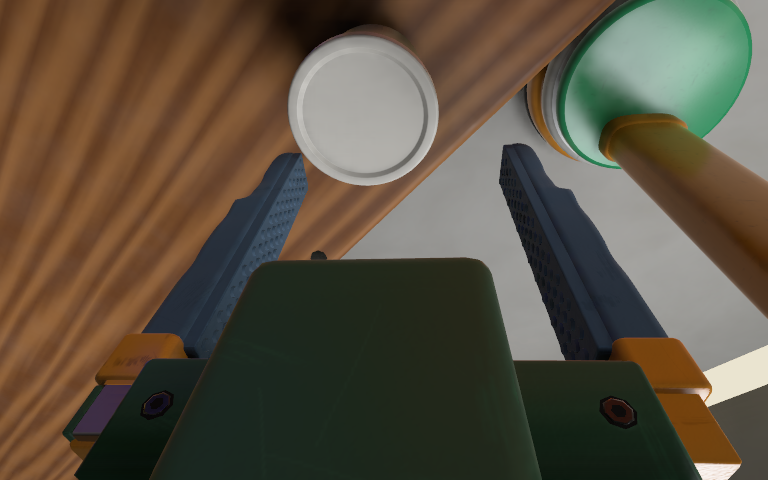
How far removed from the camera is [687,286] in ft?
4.41

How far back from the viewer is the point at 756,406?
5.278 feet

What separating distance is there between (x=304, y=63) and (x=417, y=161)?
6.9 centimetres

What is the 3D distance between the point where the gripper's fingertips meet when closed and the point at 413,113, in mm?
38

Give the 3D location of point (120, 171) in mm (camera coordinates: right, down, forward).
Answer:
(-194, -51, 295)

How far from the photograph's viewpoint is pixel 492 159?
3.655 ft

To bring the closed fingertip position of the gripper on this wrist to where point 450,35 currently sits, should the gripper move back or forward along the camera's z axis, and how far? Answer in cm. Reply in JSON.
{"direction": "forward", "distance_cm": 6.5}

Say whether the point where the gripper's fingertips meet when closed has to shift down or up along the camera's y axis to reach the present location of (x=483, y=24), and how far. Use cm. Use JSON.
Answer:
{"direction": "up", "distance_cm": 9.2}

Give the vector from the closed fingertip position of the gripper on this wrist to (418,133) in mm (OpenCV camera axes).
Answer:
(10, -22, 29)

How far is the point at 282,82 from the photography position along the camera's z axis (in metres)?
0.25

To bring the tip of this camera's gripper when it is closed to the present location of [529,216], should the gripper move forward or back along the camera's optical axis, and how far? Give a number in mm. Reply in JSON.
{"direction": "back", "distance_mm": 44}

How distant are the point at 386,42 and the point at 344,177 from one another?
68 mm

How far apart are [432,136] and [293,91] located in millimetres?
68

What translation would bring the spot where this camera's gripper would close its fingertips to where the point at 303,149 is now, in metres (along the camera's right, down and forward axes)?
(-0.048, -0.015, 0.035)

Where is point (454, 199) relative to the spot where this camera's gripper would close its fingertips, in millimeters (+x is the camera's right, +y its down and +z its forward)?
(204, -91, 1029)

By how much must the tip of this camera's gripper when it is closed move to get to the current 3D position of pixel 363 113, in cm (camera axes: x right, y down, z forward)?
(-1.7, -3.0, 2.5)

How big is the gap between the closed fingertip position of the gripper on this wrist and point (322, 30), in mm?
121

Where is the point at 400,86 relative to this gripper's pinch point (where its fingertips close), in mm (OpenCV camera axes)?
(0, -40, 16)

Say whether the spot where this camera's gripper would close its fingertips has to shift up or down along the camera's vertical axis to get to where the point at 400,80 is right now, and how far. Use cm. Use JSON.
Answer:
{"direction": "up", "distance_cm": 4.2}

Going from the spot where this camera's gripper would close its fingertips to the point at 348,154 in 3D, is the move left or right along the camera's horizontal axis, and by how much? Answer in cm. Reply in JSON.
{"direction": "left", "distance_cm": 2.5}
